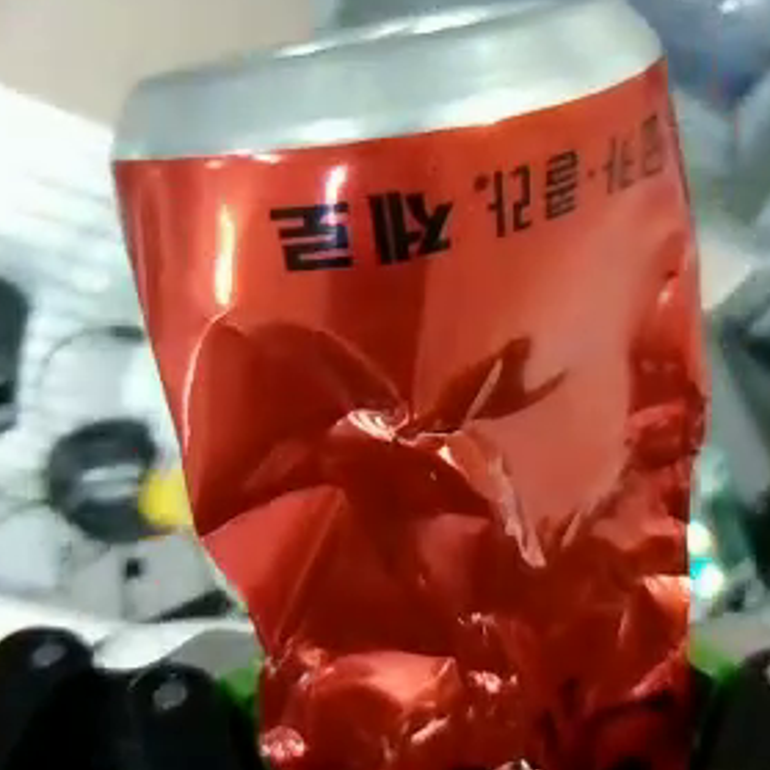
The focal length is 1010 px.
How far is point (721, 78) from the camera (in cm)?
50.4
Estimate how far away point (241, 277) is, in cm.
8.6
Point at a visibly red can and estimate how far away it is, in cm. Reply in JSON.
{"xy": [412, 241], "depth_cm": 8.4}
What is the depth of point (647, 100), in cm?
9.2
